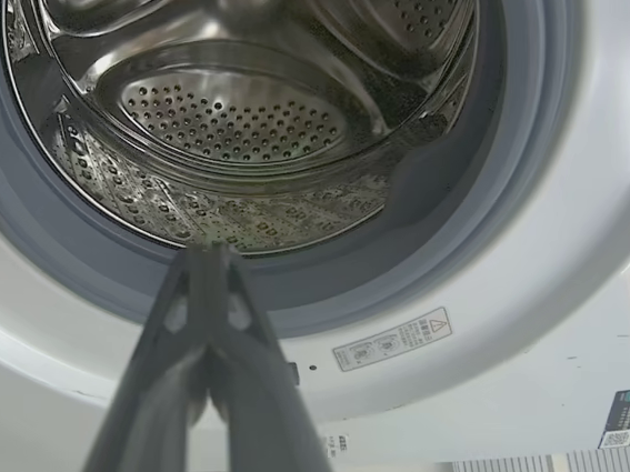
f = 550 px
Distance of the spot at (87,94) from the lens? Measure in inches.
26.3 in.
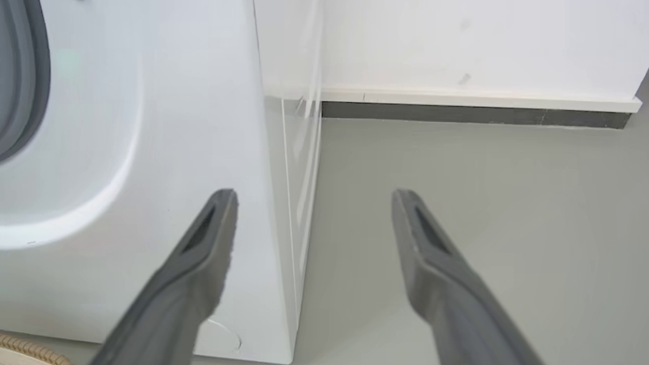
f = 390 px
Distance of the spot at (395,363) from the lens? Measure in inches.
20.4 in.
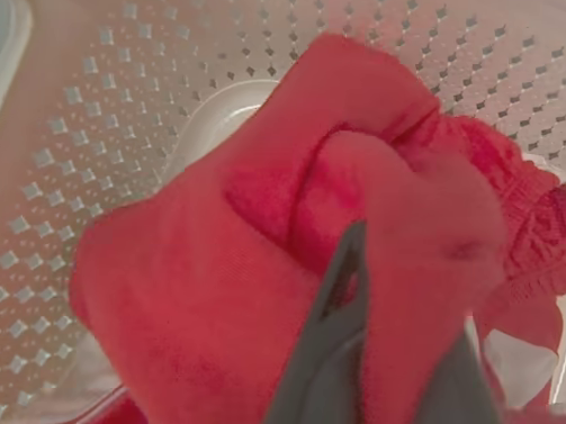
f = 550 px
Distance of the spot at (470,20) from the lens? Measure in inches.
8.6 in.
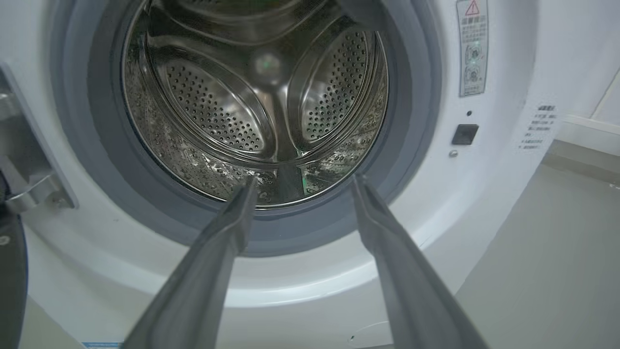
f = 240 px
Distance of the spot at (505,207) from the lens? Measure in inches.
11.2 in.
